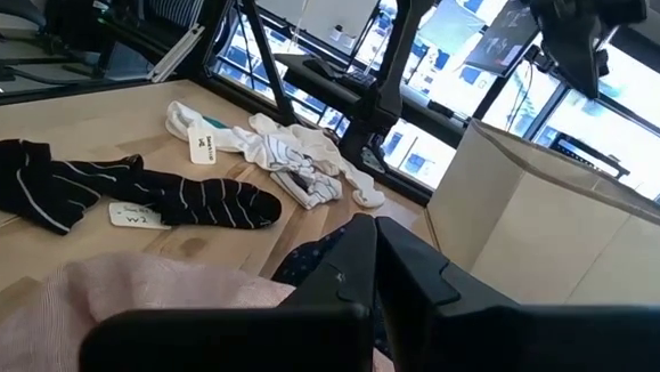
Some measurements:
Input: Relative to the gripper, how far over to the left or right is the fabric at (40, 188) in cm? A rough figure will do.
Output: 26 centimetres left, more or less.
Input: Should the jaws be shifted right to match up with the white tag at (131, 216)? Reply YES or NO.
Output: NO.
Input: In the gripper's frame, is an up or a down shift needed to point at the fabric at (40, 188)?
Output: For pointing at the fabric at (40, 188), the required vertical shift in the end effector's frame is down.
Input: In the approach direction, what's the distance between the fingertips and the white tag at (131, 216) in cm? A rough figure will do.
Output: Roughly 20 centimetres.
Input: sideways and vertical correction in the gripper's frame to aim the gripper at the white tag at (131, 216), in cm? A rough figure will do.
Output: It's 20 centimetres left and 10 centimetres down in the gripper's frame.
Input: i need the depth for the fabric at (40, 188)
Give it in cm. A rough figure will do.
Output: About 30 centimetres.
